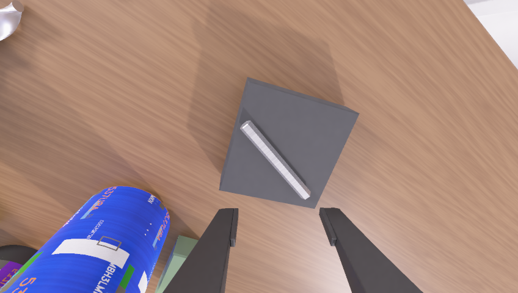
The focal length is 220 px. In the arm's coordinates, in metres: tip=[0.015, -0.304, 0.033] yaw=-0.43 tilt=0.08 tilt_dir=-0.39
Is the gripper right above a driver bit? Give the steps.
Driver bit: at (275, 159)
Going straight down, the gripper lands at: (265, 158)
Error right in the picture ~ 0.005 m
Error up in the picture ~ 0.003 m
Picture right, in the arm's axes = (cos(yaw), sin(yaw)) = (cos(-0.43), sin(-0.43)) = (0.909, -0.417)
Picture up, in the arm's axes = (-sin(yaw), cos(yaw)) = (0.417, 0.909)
Move = error right * picture right + error up * picture up = 0.005 * (0.909, -0.417) + 0.003 * (0.417, 0.909) = (0.006, 0.001) m
Goal = tip + move = (0.015, -0.304) + (0.006, 0.001) = (0.021, -0.303) m
Length of the move = sqrt(0.006**2 + 0.001**2) = 0.006 m
Lined up (within 0.02 m)? 0.006 < 0.02, so yes
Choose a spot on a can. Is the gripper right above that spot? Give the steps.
Can: at (100, 247)
Going straight down, the gripper lands at: (265, 158)
Error right in the picture ~ -0.096 m
Error up in the picture ~ -0.031 m
Picture right, in the arm's axes = (cos(yaw), sin(yaw)) = (cos(-0.43), sin(-0.43)) = (0.909, -0.417)
Picture up, in the arm's axes = (-sin(yaw), cos(yaw)) = (0.417, 0.909)
Move = error right * picture right + error up * picture up = -0.096 * (0.909, -0.417) + (-0.031) * (0.417, 0.909) = (-0.100, 0.012) m
Goal = tip + move = (0.015, -0.304) + (-0.100, 0.012) = (-0.085, -0.292) m
Length of the move = sqrt((-0.100)**2 + 0.012**2) = 0.101 m
Lined up (within 0.02 m)? 0.101 >= 0.02, so no
